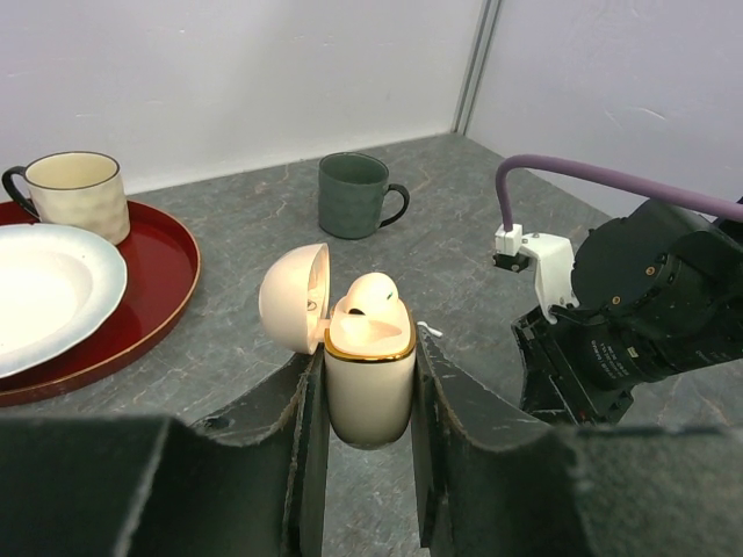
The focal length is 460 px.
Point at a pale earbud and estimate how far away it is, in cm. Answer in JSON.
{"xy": [373, 295], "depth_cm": 12.8}
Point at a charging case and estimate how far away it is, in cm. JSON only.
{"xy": [369, 348], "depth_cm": 10.5}
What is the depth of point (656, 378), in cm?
29.9
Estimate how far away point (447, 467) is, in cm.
6.9
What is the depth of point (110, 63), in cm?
55.5
